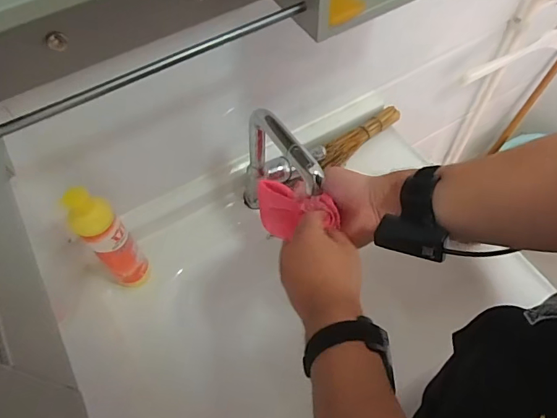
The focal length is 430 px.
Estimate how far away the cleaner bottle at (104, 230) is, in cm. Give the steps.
Opposite edges: (69, 188), (137, 285)
Physical size ~ 16.4 cm
Size in pixels = sqrt((137 - 69)**2 + (285 - 188)**2) = 118 px
Distance = focal length * physical size / size in pixels = 430 * 16.4 / 118 = 59.8 cm
